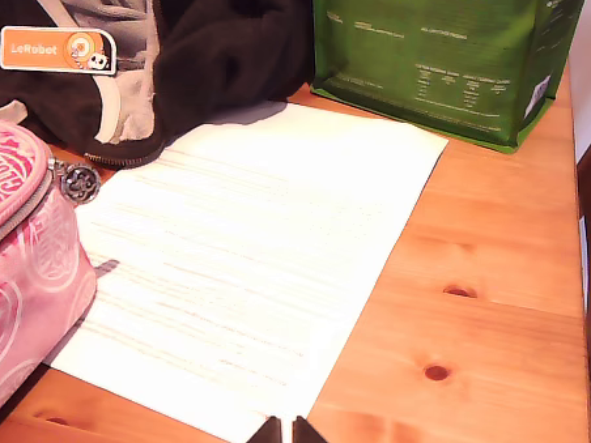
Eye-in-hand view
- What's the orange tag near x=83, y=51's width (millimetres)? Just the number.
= 36
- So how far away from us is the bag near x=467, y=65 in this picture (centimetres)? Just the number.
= 41.3
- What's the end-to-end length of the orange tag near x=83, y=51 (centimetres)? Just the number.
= 10.1
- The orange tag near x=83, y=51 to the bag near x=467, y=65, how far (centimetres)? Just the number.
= 31.2
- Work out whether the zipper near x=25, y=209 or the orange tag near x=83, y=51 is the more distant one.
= orange tag
